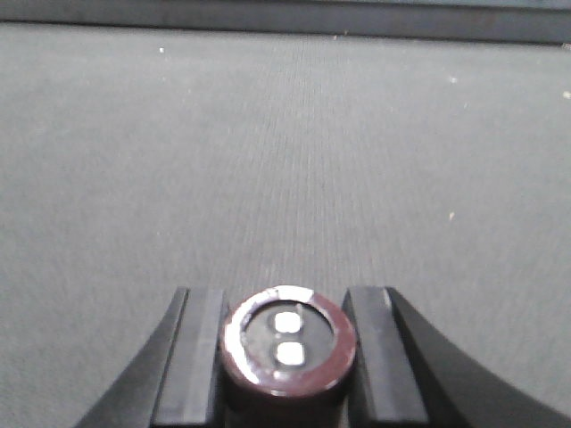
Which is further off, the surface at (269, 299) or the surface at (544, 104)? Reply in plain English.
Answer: That would be the surface at (544, 104).
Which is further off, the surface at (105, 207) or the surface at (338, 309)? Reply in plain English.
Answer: That would be the surface at (105, 207).
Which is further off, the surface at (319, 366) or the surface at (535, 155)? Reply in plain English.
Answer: That would be the surface at (535, 155).
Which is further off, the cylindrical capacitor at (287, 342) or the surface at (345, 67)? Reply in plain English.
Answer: That would be the surface at (345, 67).
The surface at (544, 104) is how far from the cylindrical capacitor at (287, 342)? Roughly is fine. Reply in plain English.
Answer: I get 38 cm.
